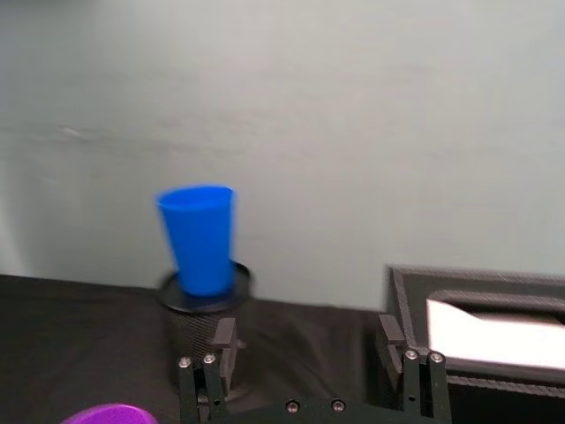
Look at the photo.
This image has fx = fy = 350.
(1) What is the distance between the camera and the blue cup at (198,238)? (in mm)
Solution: about 266 mm
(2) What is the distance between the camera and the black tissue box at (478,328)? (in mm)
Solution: about 245 mm
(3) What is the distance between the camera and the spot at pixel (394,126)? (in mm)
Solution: about 627 mm
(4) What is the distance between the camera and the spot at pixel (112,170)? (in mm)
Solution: about 760 mm
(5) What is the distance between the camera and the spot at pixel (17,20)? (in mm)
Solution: about 682 mm
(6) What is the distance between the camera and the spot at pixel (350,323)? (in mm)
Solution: about 399 mm
